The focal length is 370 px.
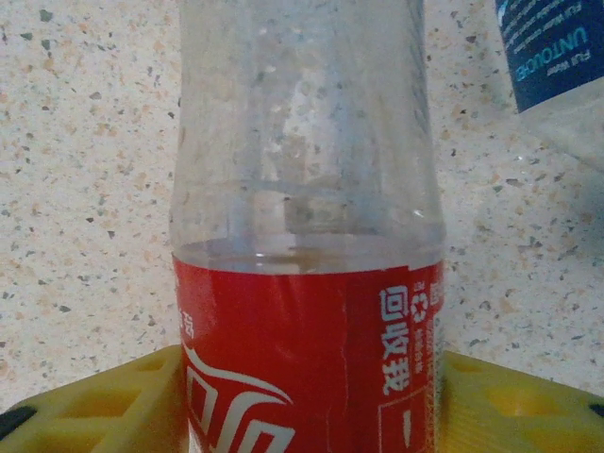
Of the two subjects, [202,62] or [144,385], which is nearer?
[144,385]

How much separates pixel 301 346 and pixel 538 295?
0.093 m

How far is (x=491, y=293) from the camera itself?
4.61 inches

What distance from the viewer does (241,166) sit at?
0.373ft

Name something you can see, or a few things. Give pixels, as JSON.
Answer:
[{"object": "clear bottle", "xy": [302, 236]}]

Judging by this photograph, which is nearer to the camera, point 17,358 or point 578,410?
point 578,410

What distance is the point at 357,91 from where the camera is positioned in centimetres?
11.3

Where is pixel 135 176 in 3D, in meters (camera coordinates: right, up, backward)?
(-0.055, 0.017, -0.120)

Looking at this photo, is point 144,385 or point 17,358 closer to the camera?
point 144,385

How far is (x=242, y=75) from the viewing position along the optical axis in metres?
0.116

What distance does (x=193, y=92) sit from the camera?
11.7 cm

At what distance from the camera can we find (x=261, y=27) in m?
0.114

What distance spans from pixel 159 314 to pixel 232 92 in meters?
0.077

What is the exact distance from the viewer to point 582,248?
0.115 metres

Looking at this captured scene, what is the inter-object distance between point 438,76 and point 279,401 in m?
0.102

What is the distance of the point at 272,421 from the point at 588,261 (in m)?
0.111

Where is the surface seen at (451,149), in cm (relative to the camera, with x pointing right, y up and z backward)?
(4.6, 2.5, -11.4)

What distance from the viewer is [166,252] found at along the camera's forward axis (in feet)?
0.397
